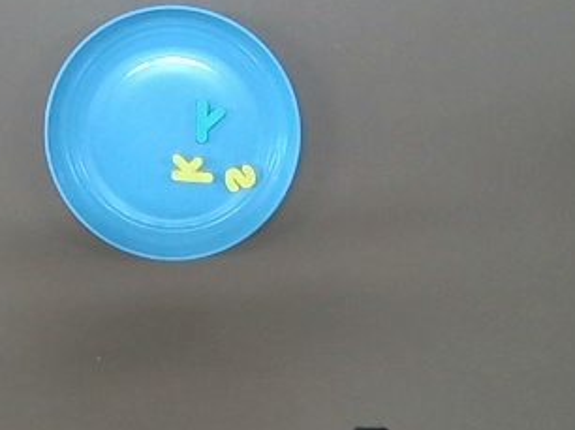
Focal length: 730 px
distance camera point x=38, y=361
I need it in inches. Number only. 23.7
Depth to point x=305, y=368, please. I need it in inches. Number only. 24.9
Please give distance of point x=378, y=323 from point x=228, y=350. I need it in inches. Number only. 5.0
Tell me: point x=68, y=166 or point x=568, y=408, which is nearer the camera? point x=68, y=166
